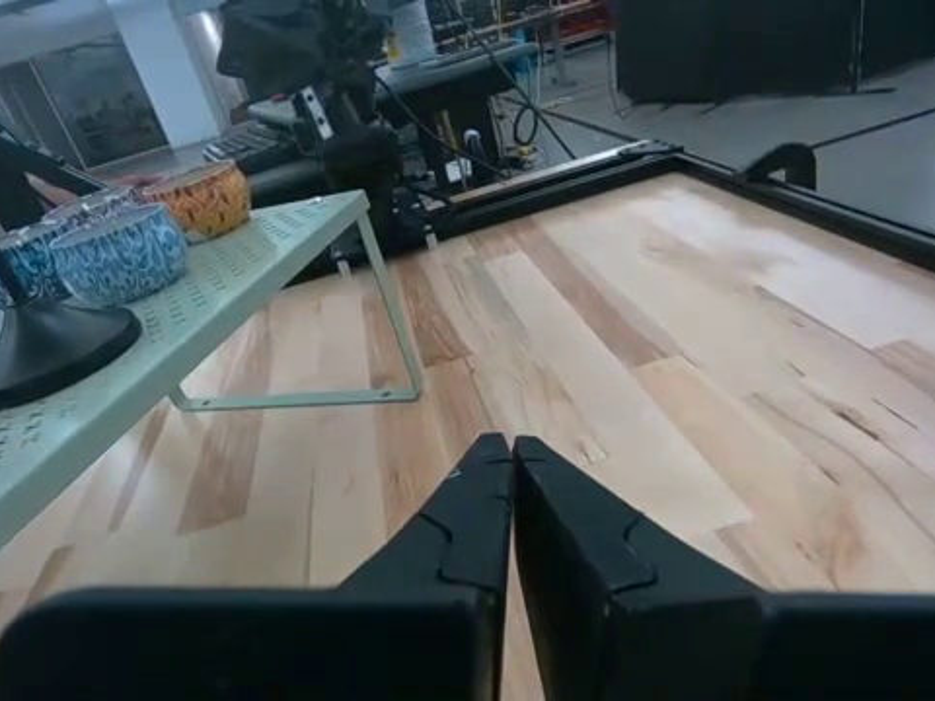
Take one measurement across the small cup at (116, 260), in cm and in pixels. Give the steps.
Physical span ≈ 6.2 cm
Edge pixels: (63, 282), (184, 234)
Span in the image = sqrt((184 - 63)^2 + (282 - 234)^2) = 130 px
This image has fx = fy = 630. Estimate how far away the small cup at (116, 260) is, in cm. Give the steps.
Distance = focal length * physical span / span in the image = 630 * 6.2 / 130 = 30.0 cm
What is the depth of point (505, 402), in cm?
42.4
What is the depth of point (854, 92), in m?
3.725
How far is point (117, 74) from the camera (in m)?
4.279
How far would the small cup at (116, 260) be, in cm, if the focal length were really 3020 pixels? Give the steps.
Distance = focal length * physical span / span in the image = 3020 * 6.2 / 130 = 144.0 cm
